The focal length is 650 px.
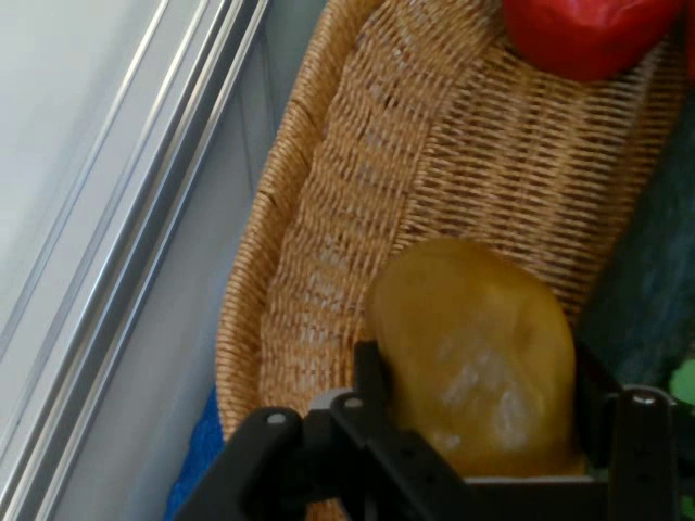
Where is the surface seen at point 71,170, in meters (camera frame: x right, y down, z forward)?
(-0.183, -0.059, 0.438)

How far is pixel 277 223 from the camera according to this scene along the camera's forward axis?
0.292 m

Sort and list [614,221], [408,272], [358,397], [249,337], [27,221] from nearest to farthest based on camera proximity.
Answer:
[358,397] → [408,272] → [249,337] → [614,221] → [27,221]

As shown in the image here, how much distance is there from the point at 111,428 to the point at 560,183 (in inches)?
14.29

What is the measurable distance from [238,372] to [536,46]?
20.1cm

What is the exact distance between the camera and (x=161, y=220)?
0.463m

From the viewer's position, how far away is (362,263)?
1.042 feet

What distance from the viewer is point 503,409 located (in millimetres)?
149

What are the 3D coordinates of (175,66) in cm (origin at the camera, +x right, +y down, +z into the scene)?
(-11.8, -13.3, 45.3)

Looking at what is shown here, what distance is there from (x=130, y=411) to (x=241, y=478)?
43.1cm

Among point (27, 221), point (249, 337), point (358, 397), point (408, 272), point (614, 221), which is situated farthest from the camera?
point (27, 221)

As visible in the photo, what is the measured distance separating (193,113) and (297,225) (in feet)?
0.637

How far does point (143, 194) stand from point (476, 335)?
0.329 meters

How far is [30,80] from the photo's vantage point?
1.467 ft

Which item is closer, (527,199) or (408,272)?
(408,272)

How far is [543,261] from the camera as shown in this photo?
0.312 meters

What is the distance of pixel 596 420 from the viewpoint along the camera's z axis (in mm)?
148

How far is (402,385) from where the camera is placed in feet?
0.521

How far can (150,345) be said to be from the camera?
509 mm

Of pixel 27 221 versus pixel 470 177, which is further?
pixel 27 221

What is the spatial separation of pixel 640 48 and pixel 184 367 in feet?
1.425

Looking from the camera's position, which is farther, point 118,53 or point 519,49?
point 118,53

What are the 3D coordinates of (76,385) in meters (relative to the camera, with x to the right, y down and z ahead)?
(-0.171, 0.080, 0.418)
